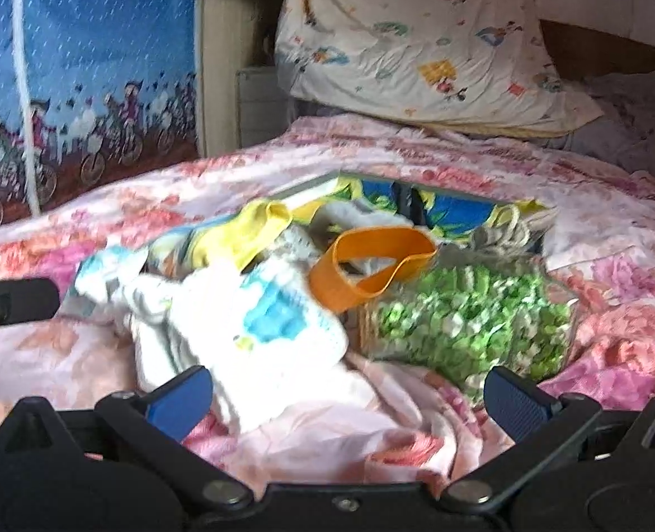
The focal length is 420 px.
I need to know which is nearer the camera, point [315, 197] or point [479, 109]. Answer in JSON.
Answer: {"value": "point [315, 197]"}
Nearer to camera: point [382, 240], or point [571, 168]? Answer in JSON.
Answer: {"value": "point [382, 240]"}
For this image, determine the depth of point [395, 79]. In centimetres, please. Answer in JSON.
Answer: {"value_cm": 116.6}
What's the straight distance from point [315, 197] over to point [571, 168]? In centimetres, please. Answer in JSON.
Answer: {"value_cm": 70.2}
